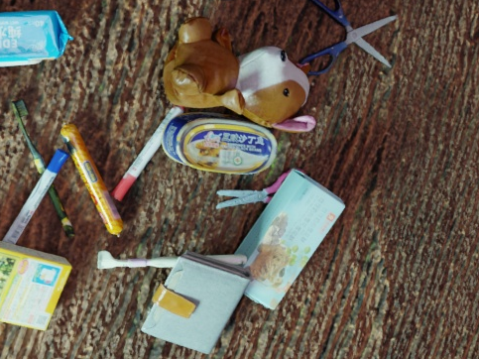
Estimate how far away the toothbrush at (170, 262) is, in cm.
116.0
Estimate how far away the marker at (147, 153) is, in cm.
116.7
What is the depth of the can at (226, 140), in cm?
117.6
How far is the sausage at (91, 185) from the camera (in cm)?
113.9
